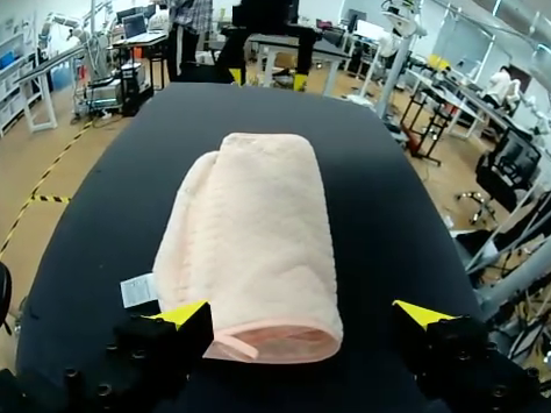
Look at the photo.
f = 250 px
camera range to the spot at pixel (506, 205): 1.31 metres
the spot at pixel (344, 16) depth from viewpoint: 2.92 metres
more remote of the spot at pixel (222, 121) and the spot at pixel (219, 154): the spot at pixel (222, 121)
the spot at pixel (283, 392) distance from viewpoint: 0.19 metres
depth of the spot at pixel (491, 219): 1.62 metres
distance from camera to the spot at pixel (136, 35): 1.39 metres
